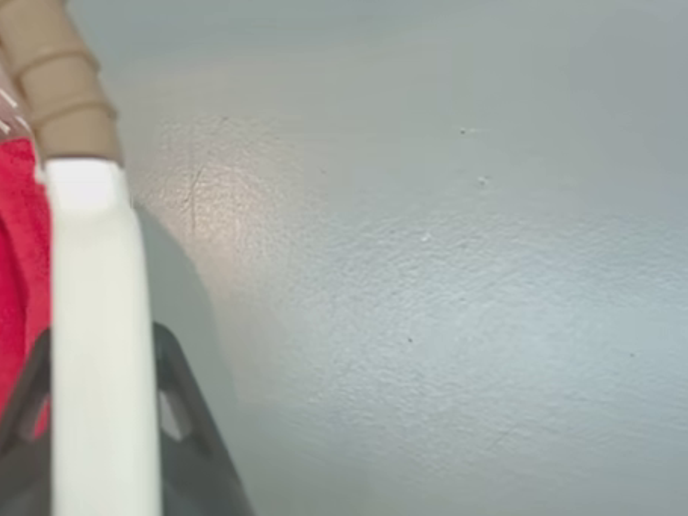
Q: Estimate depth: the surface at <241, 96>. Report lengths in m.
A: 0.254
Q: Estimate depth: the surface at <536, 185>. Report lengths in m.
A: 0.256
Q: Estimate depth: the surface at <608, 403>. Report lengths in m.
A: 0.248
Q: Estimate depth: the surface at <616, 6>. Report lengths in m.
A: 0.266
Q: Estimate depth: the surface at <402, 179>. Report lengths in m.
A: 0.254
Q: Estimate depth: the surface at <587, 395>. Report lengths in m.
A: 0.247
